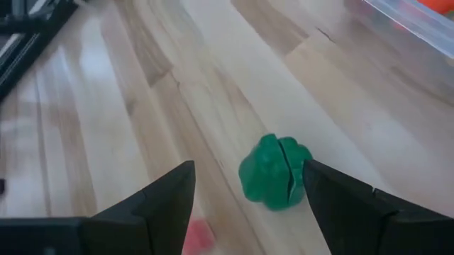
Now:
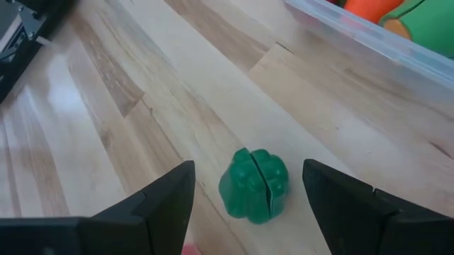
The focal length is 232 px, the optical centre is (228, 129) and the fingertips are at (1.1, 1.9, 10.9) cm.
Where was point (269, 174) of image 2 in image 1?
[294, 163]
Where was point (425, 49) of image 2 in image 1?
out of view
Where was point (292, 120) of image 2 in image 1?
[323, 112]
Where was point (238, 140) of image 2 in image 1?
[262, 124]
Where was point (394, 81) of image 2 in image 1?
[443, 83]
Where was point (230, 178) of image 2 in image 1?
[253, 161]
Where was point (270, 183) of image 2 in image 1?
[294, 172]
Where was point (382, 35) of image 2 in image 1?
[445, 26]
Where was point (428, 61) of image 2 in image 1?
out of view
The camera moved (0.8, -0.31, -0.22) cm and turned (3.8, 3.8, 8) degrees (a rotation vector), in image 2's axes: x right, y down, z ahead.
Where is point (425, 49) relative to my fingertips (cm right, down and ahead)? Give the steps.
In image 1: out of view, so can't triangulate
Depth by eye ≈ 9.3 cm
Right of the camera = (x − centre x) × depth ÷ focal length = (425 − 228) × 9.3 ÷ 232 = 7.9 cm
Down from the camera = (y − centre y) × depth ÷ focal length = (49 − 129) × 9.3 ÷ 232 = -3.2 cm
From the fingertips = (right, down, depth) − fingertips = (7.9, -3.2, 9.3) − (1.1, 1.9, 10.9) = (6.8, -5.1, -1.6) cm
If I closed now, would that point be between the fingertips? no
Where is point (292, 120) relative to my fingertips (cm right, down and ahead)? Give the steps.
In image 1: (323, 112)
Lens distortion: small
Corrected for the turn = (323, 112) rotated by (-3.8, -3.8, -8) degrees = (303, 116)
Parallax in x = 303 − 292 = 11 px
Pixels from centre = 303 − 228 = 75 px
Depth = (focal length × move right − pixels from centre × move ahead) ÷ parallax = (232 × 0.8 − 75 × (-0.22)) ÷ 11 = (185.6 − (-16.5)) ÷ 11 = 202.1 ÷ 11 = 18.4 cm
Right of the camera = (x − centre x) × depth ÷ focal length = (292 − 228) × 18.4 ÷ 232 = 5.1 cm
Down from the camera = (y − centre y) × depth ÷ focal length = (120 − 129) × 18.4 ÷ 232 = -0.7 cm
From the fingertips = (right, down, depth) − fingertips = (5.1, -0.7, 18.4) − (1.1, 1.9, 10.9) = (4.0, -2.6, 7.5) cm
If I closed now, would that point be between the fingertips? no
